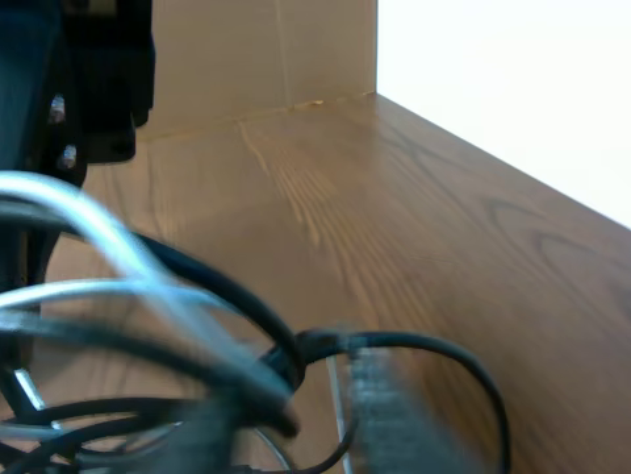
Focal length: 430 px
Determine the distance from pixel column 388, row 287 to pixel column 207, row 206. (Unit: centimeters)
around 31.4 cm
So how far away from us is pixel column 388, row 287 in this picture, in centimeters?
around 47.2 cm
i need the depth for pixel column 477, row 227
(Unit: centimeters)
around 55.2 cm
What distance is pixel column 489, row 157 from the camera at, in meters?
around 0.705 m
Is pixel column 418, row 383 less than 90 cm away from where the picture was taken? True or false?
true
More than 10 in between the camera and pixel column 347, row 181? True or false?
true
